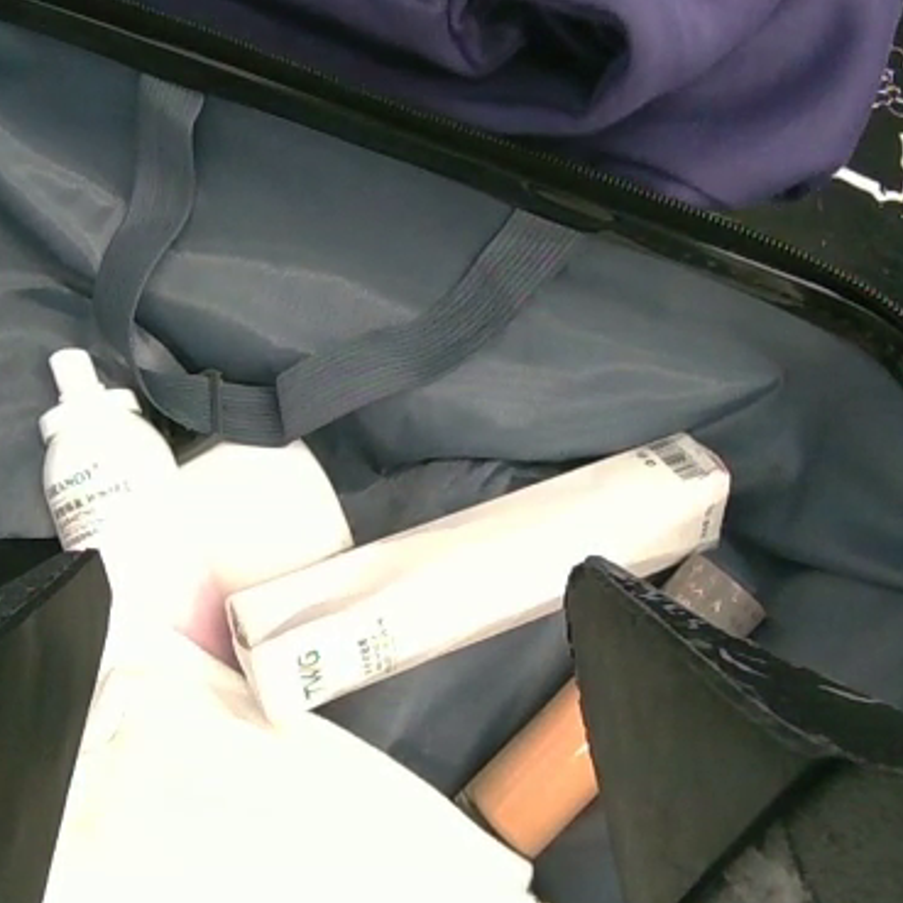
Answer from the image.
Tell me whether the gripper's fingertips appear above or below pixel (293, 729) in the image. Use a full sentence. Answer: The gripper's fingertips appear above pixel (293, 729) in the image.
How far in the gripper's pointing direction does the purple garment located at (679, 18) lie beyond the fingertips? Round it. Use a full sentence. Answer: The purple garment lies ahead of the gripper tips, along the gripper axis, by 15 cm.
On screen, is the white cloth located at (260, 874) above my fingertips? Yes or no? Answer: No.
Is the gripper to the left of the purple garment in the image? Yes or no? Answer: Yes
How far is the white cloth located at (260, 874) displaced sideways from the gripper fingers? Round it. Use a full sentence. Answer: To be in line with the white cloth located at (260, 874), the fingertips should slide 2 cm left.
